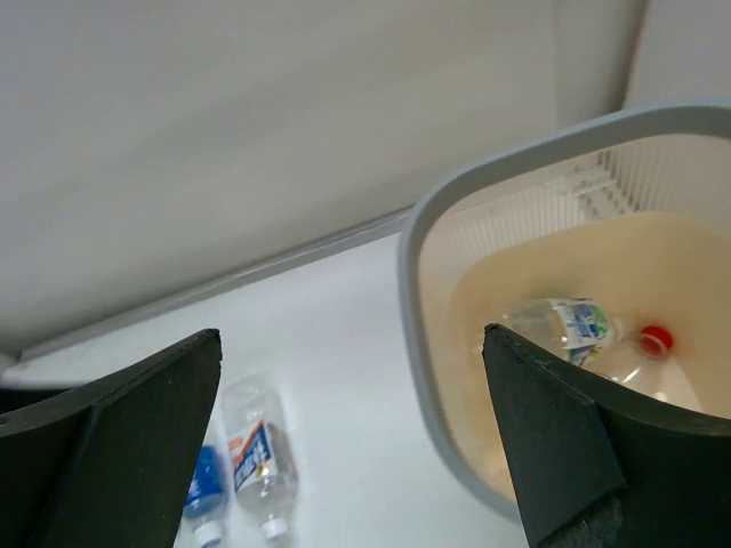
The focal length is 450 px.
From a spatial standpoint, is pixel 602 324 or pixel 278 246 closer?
pixel 602 324

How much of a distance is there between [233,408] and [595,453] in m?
0.641

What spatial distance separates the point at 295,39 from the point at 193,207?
30.2cm

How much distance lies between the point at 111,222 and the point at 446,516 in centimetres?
61.7

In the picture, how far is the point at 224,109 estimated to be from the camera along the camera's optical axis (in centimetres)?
55.4

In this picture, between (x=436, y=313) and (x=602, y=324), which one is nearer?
(x=436, y=313)

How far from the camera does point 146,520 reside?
9.8 cm

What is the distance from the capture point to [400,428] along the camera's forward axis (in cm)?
55.3

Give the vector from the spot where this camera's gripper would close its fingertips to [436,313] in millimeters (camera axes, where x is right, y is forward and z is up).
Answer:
(56, 184, -7)

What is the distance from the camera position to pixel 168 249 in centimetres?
74.5

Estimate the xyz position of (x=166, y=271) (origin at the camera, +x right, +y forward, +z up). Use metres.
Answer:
(-0.355, 0.791, 0.011)

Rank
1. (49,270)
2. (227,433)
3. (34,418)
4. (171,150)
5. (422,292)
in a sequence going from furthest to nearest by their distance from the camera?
(49,270)
(227,433)
(171,150)
(422,292)
(34,418)

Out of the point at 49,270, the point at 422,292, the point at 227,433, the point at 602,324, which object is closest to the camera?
the point at 422,292

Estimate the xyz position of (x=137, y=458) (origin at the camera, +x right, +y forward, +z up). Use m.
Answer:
(-0.049, 0.094, -0.038)

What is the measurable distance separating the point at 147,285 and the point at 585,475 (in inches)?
33.75

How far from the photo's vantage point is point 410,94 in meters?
0.575

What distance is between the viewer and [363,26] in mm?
497

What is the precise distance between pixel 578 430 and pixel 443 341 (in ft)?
0.816

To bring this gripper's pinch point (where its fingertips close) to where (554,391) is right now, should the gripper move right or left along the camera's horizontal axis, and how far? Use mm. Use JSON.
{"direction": "right", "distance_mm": 44}

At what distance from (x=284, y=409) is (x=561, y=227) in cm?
43.1

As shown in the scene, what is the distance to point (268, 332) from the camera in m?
0.699

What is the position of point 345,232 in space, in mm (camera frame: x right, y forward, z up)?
(-37, 756, 75)

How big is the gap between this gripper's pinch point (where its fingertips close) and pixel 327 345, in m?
0.510

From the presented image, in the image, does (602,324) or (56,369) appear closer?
(602,324)

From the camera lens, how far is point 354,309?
0.664m

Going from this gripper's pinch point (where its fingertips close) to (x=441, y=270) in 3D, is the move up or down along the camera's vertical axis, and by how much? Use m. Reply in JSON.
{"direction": "up", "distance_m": 0.025}

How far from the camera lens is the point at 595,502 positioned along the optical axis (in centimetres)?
7.7
